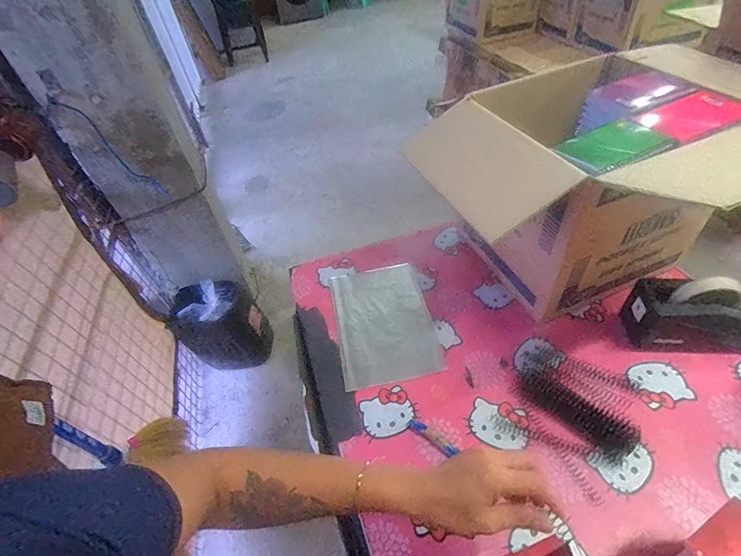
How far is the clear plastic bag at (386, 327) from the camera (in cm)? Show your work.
Edges: (370, 270), (394, 383)
Physical size ≈ 21.3 cm
Size in pixels = √((394 − 370)² + (383 − 270)²) = 116 px
Focal length ≈ 390 px
Distance = focal length × physical size / size in pixels = 390 × 21.3 / 116 = 71.6 cm
